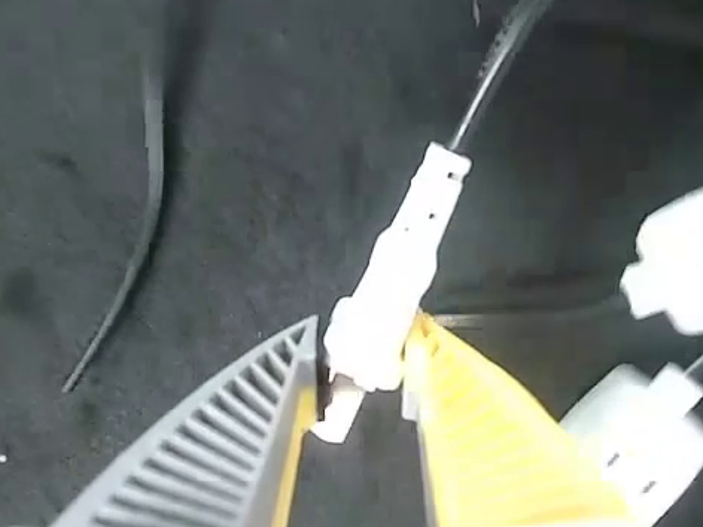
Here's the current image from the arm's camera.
[INFO] point (572, 124) observed depth: 17.5 cm
[INFO] the slim white plug @ (395, 279)/point (554, 63) farther from lens: Point (554, 63)
[INFO] camera-to-point (468, 441) distance: 9.8 cm
[INFO] foreground pick, point (180, 436) vs point (185, 82): Point (180, 436)
[INFO] lens-to-point (611, 243) distance: 18.1 cm
[INFO] point (291, 46) depth value: 17.5 cm
